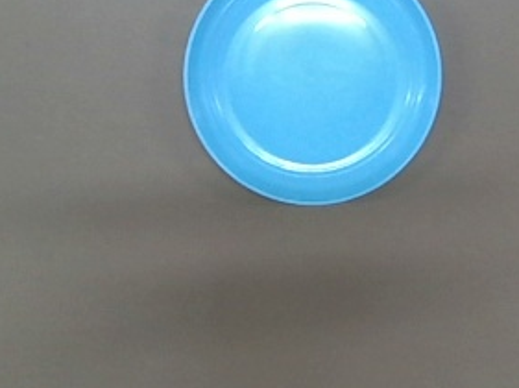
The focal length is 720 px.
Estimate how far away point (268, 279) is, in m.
0.60
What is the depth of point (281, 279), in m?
0.60
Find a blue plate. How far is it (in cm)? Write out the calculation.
Pixel: (313, 63)
Edges: (185, 75), (440, 75)
Size in the image = 440 - 185 = 255 px
Real size: about 19.6 cm
Distance = focal length * real size / size in the image = 720 * 19.6 / 255 = 55.3 cm
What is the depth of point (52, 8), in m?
0.56
